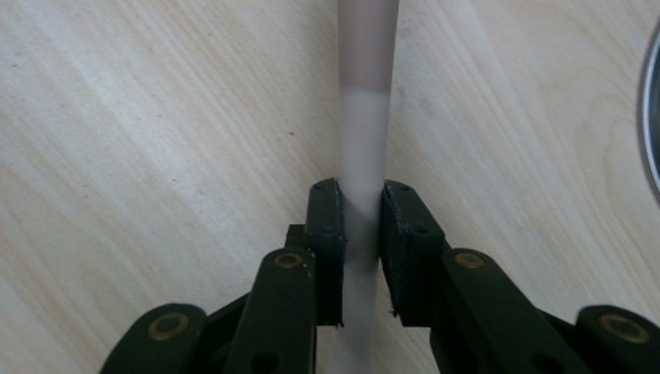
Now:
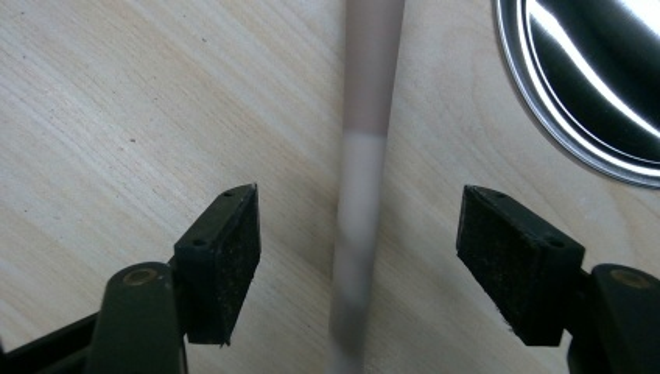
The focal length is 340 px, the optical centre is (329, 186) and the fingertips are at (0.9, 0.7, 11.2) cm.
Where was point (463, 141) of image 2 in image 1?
[582, 189]
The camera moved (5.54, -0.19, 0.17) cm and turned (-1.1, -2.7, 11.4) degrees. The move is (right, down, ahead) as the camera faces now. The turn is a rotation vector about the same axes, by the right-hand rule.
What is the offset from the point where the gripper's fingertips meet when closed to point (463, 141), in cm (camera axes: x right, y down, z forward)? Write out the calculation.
Match in image 1: (582, 189)
Lens distortion: small
With the camera's turn undone = (582, 189) rotated by (1.1, 2.7, -11.4) degrees = (603, 129)
Shift in x = 603 - 463 = 140 px
Pixels from centre = 603 - 329 = 274 px
Depth = (focal length × move right - pixels from centre × move ahead) / shift = (340 × 5.54 - 274 × 0.17) / 140 = (1883.6 - 46.58) / 140 = 1837.02 / 140 = 13.1 cm
Right of the camera = (x - centre x) × depth / focal length = (463 - 329) × 13.1 / 340 = 5.2 cm
Down from the camera = (y - centre y) × depth / focal length = (141 - 186) × 13.1 / 340 = -1.7 cm
From the fingertips = (right, down, depth) - fingertips = (5.2, -1.7, 13.1) - (0.9, 0.7, 11.2) = (4.3, -2.4, 1.9) cm
Would closing now pinch that exact spot? no
